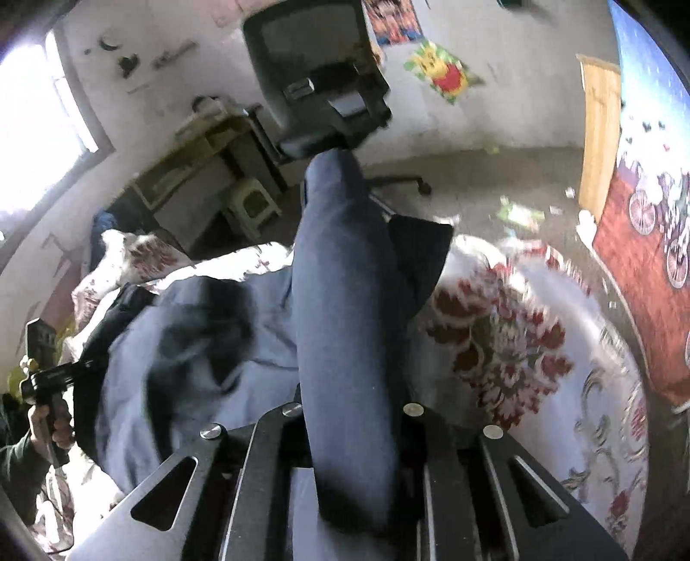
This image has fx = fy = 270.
1. is pixel 384,88 nearer to camera compared to pixel 471,332
No.
2. Distance, pixel 228,131 to pixel 384,88? (in mm) Leave out the unit.
951
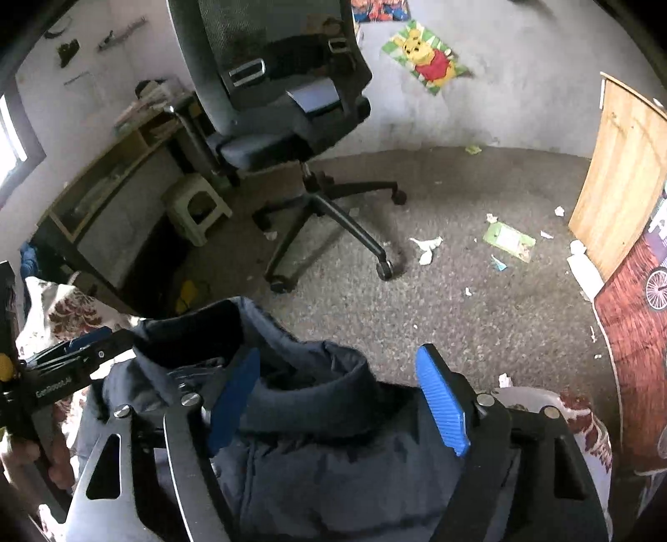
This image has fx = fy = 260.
3. is pixel 375,328 nearer to camera compared to pixel 481,218
Yes.
4. Distance, pixel 146,207 to pixel 481,218? (in mm) Leave out the unit.
1687
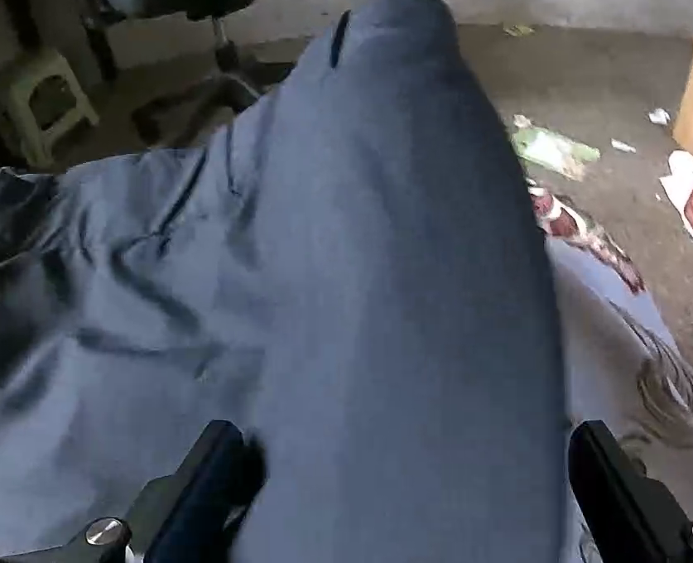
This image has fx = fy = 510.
5. is pixel 652,457 nearer to camera compared to pixel 264,21
Yes.
6. Distance, pixel 140,318 to pixel 239,144? (in mm) Leave out the unit.
73
